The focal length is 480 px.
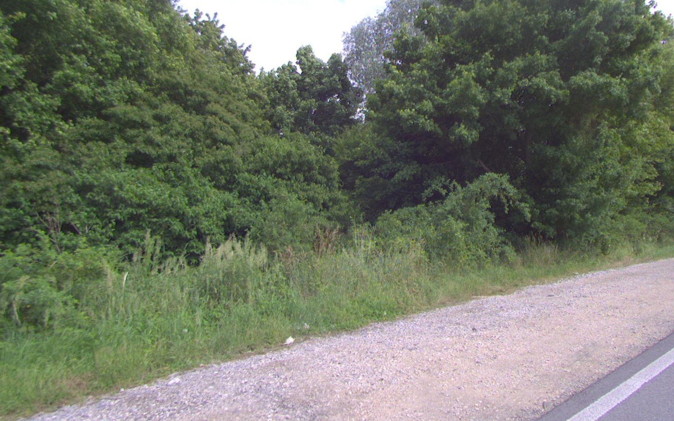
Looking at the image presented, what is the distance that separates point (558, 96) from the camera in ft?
38.8

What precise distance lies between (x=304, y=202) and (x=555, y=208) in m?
6.90

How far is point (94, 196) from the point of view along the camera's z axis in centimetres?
875

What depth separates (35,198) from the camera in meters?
8.72

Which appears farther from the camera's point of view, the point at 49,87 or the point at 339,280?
the point at 49,87

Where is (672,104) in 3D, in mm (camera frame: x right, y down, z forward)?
(14850, -4517, 21154)

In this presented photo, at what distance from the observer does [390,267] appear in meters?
9.23

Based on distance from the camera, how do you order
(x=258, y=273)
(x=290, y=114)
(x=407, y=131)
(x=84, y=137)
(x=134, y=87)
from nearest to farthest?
(x=258, y=273) < (x=84, y=137) < (x=134, y=87) < (x=407, y=131) < (x=290, y=114)

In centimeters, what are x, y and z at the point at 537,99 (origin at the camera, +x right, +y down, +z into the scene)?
(526, -280, 1259)

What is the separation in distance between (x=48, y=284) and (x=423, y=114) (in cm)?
940

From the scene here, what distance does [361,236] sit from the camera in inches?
464

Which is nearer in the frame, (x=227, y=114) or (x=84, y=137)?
(x=84, y=137)

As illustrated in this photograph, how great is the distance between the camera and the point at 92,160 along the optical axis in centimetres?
905

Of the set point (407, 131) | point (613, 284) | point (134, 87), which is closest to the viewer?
point (613, 284)

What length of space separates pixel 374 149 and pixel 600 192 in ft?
23.8

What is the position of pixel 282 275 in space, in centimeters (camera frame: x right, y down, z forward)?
(-89, 103, 799)

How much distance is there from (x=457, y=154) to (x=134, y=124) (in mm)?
10179

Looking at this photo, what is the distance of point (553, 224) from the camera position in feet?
45.3

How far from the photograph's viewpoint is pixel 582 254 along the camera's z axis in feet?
47.3

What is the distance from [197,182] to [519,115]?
915 cm

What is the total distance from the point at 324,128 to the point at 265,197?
1920 cm

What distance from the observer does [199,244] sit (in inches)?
356

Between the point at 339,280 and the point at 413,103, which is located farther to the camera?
the point at 413,103
